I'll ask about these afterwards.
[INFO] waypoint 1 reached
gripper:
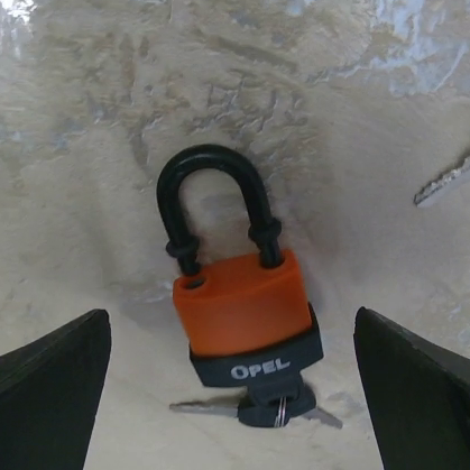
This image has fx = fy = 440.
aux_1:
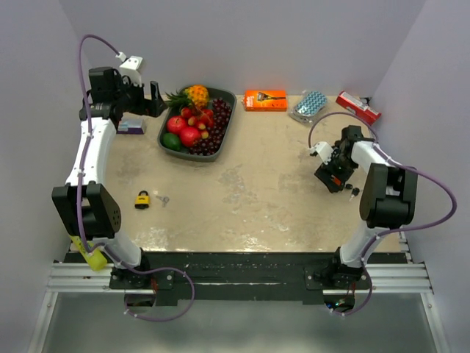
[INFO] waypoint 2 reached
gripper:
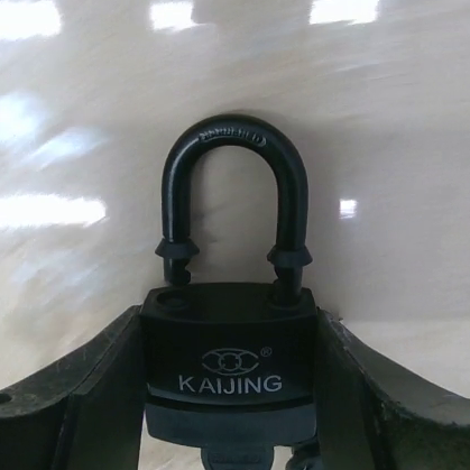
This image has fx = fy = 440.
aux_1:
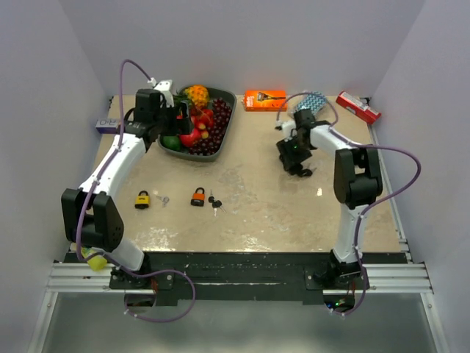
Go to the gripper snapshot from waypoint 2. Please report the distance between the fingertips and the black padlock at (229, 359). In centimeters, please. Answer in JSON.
{"answer_cm": 2}
